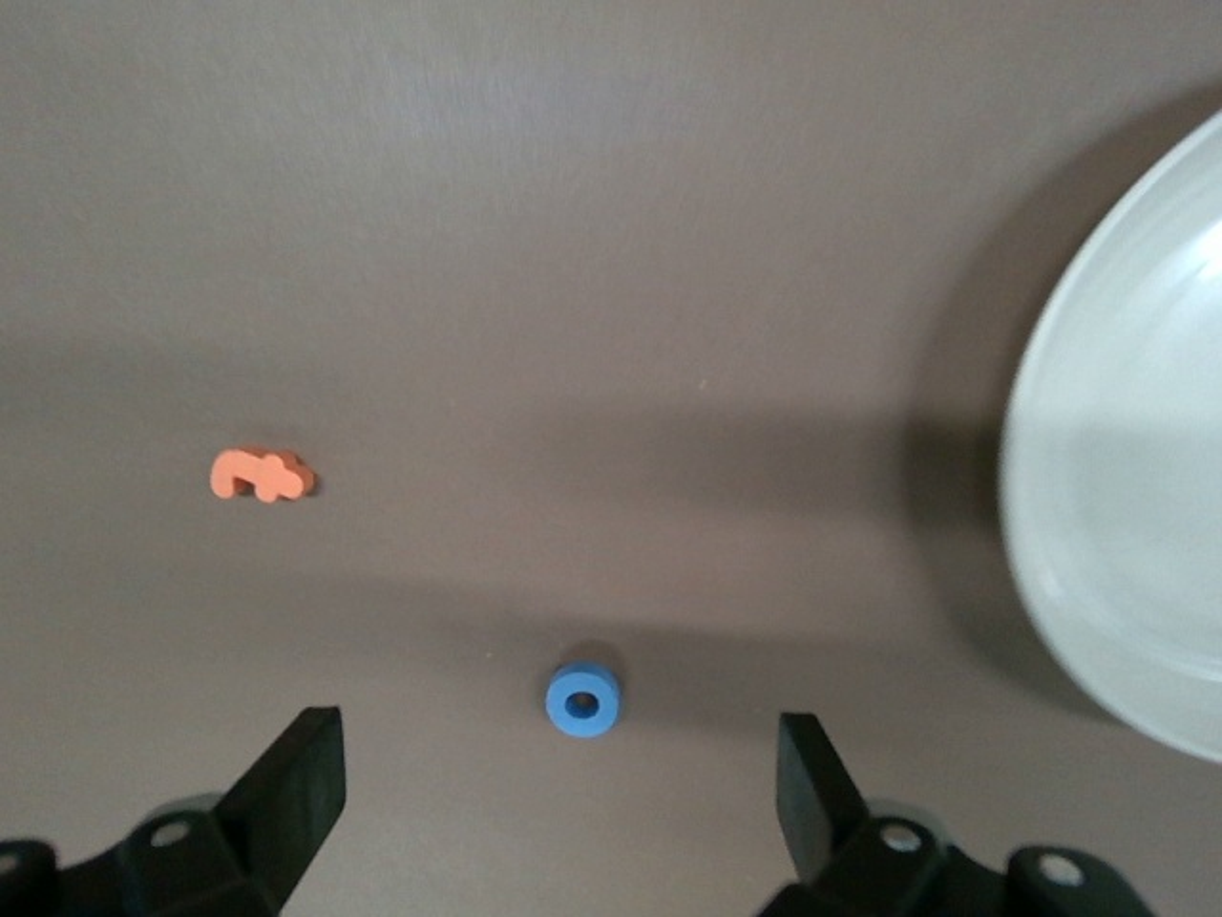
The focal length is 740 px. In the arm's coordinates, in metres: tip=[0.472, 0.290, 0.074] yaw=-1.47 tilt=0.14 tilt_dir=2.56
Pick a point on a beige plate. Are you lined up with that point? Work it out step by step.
Beige plate: pixel (1125, 537)
Going straight down, the gripper lands at: (603, 585)
Gap right in the image ≈ 0.158 m
Gap up in the image ≈ 0.021 m
Image right, in the arm's axes = (cos(yaw), sin(yaw)) = (cos(-1.47), sin(-1.47)) = (0.101, -0.995)
Image up, in the arm's axes = (-sin(yaw), cos(yaw)) = (0.995, 0.101)
Move = gap right × image right + gap up × image up = 0.158 × (0.101, -0.995) + 0.021 × (0.995, 0.101) = (0.037, -0.155) m
Target = tip + move = (0.472, 0.290) + (0.037, -0.155) = (0.509, 0.135) m
Distance to move = √(0.037² + (-0.155)²) = 0.159 m
Lined up (within 0.02 m)? 0.159 ≥ 0.02, so no
